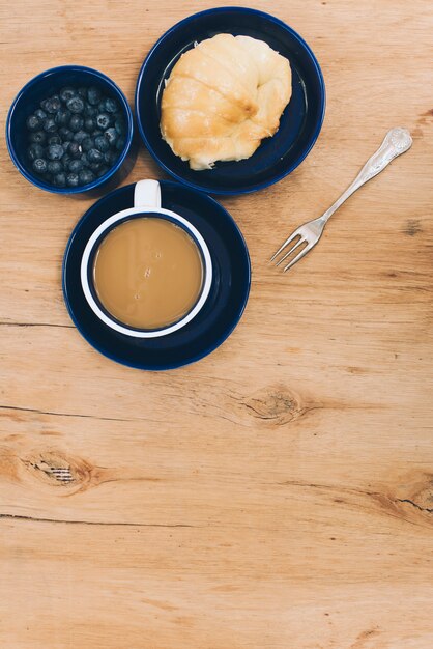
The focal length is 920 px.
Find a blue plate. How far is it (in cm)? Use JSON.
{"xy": [217, 300], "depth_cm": 79.6}
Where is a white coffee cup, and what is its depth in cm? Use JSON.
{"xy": [140, 209], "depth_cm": 74.6}
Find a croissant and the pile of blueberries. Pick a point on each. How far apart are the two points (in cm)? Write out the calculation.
Croissant: pixel (224, 100), depth ~ 75.3 cm
Pile of blueberries: pixel (76, 136), depth ~ 75.5 cm
Offset across the image ~ 12.5 cm
Depth offset = 75.5 - 75.3 = 0.2 cm
Total distance = sqrt(offset across the image**2 + depth offset**2) = sqrt(12.5**2 + 0.2**2) = 12.5 cm
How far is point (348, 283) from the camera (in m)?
0.812
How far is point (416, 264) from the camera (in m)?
0.814
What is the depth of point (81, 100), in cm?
76.3
